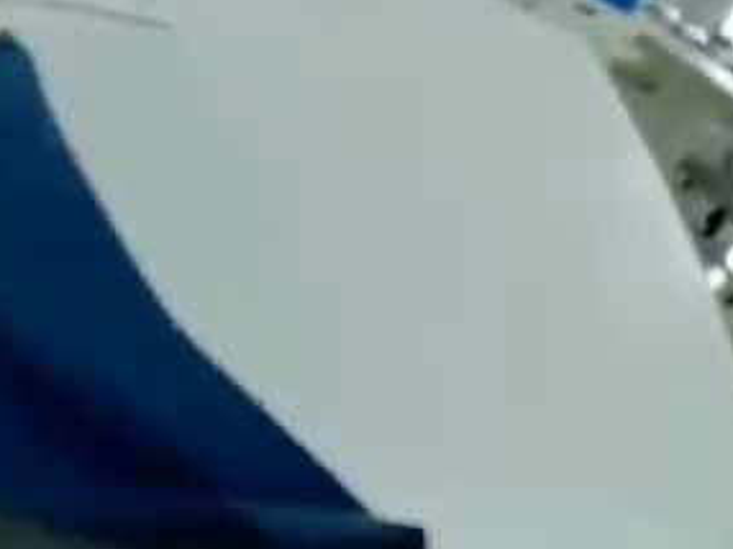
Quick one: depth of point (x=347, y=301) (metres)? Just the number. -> 0.215
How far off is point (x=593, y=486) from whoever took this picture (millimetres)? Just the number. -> 185
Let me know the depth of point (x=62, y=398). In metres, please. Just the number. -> 0.145
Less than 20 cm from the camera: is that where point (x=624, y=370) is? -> no
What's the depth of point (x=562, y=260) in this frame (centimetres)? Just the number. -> 28.7
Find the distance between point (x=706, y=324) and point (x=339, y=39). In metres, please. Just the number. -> 0.354
